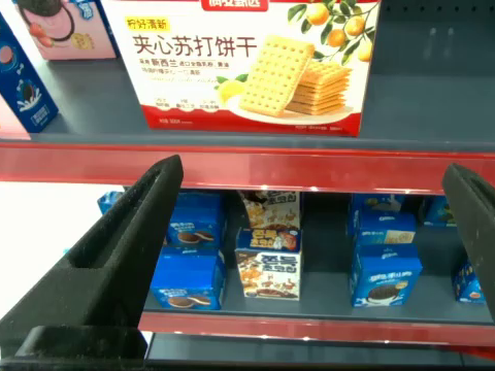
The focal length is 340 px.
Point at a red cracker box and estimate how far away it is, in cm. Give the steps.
Position in the image: (252, 66)
Edges: (127, 68), (368, 68)
Size in pixels = 368 - 127 = 241 px
True size ~ 19.1 cm
Depth = focal length * true size / size in pixels = 340 * 19.1 / 241 = 26.9 cm
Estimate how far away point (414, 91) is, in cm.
36.0
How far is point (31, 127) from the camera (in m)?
0.32
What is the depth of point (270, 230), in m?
0.55
